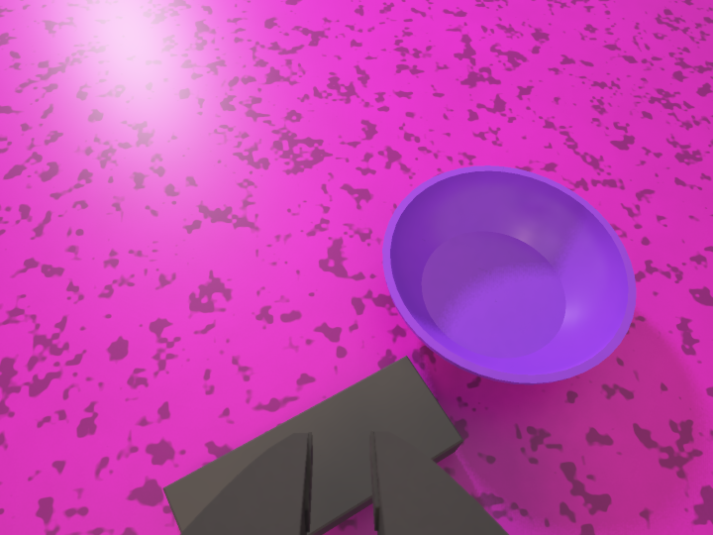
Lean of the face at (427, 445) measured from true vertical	90 degrees
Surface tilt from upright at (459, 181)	19 degrees
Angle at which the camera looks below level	58 degrees
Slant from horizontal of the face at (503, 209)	49 degrees
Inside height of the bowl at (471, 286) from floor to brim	28 mm
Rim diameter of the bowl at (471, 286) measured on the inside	114 mm
